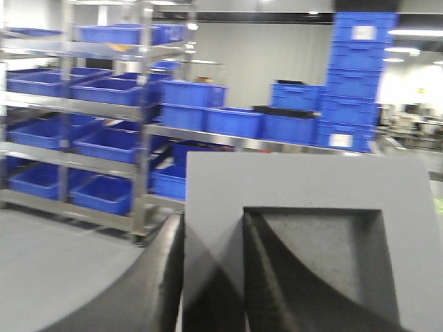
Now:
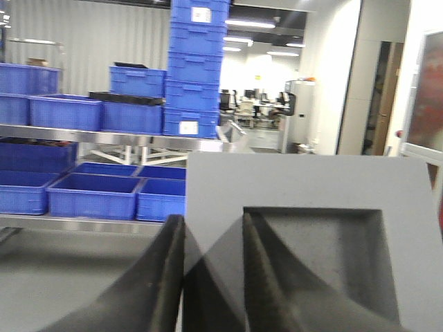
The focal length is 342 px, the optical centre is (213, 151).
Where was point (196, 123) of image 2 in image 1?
[349, 136]
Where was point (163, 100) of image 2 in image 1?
[318, 113]
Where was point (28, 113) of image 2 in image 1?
[204, 121]
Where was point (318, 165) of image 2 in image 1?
moved
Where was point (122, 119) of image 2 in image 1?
[278, 129]
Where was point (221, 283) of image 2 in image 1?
moved
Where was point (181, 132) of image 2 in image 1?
[333, 144]
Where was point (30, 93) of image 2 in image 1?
[205, 105]
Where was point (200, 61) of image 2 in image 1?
[358, 76]
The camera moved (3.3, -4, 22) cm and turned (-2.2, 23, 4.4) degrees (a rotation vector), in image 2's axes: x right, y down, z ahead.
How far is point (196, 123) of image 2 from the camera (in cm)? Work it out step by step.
Same point in image 1: (349, 136)
Lens distortion: small
Without the rotation = (349, 136) rotated by (2.2, -23, -4.4) degrees = (204, 120)
Parallax in x = 204 - 196 = 8 px, too small to triangulate
Depth by eye ≈ 193.3 cm
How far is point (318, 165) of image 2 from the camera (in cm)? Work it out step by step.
Same point in image 1: it moved, so can't triangulate
Depth by eye ≈ 13.5 cm
